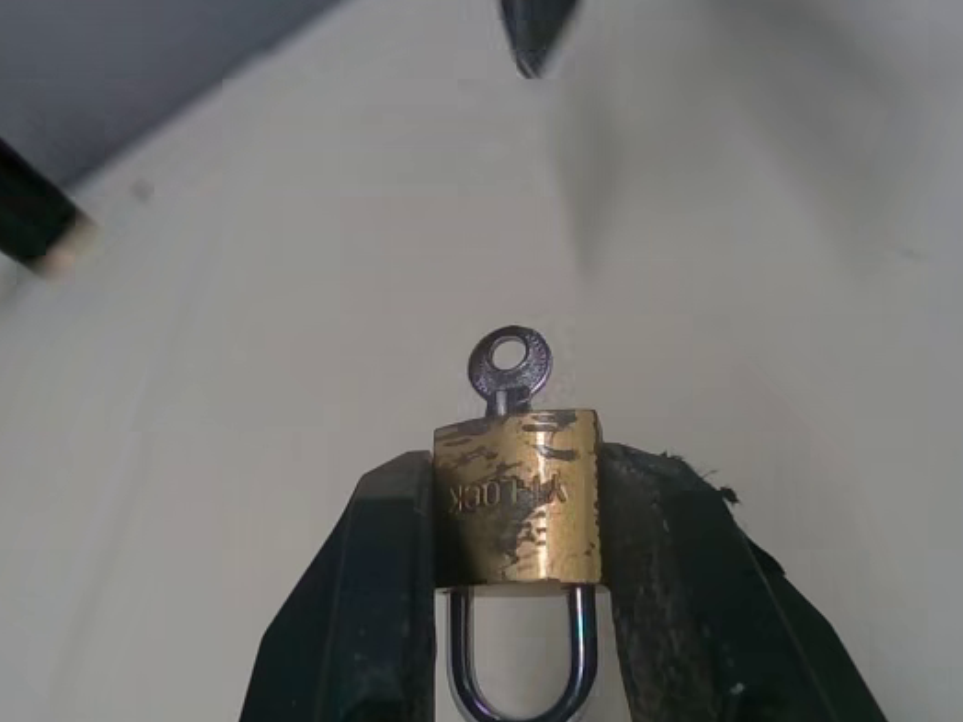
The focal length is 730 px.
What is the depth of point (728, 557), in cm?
6.8
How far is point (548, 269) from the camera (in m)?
0.231
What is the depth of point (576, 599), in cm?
9.3
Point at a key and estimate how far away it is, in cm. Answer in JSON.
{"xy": [506, 366], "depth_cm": 10.6}
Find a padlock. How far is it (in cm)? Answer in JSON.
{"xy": [519, 500], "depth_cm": 9.1}
